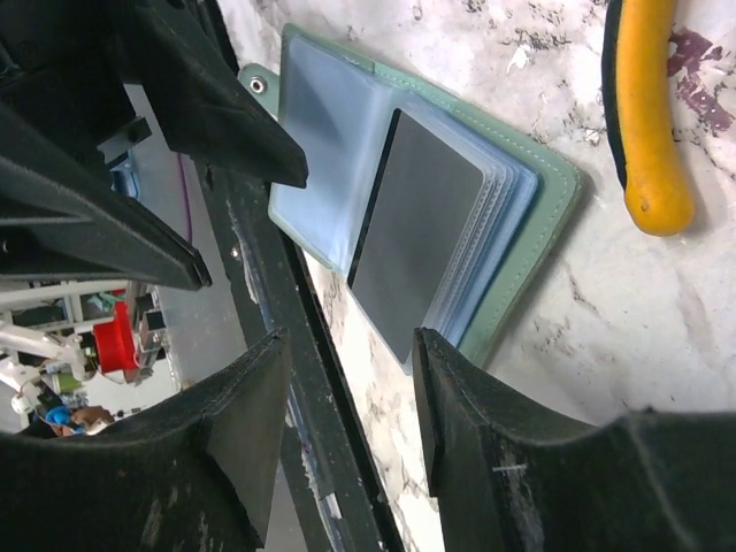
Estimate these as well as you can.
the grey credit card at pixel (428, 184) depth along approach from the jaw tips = 1.7 in
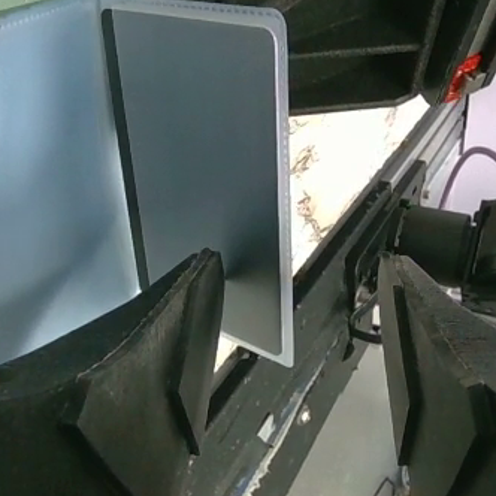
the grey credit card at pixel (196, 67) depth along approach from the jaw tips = 1.1 in
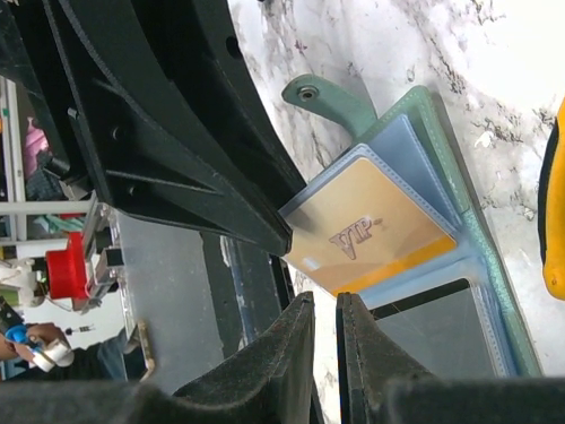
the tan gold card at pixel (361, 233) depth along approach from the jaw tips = 1.9 in
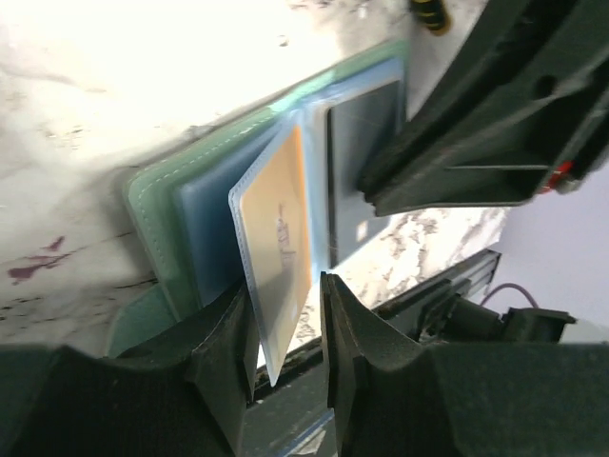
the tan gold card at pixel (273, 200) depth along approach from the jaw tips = 0.4 in
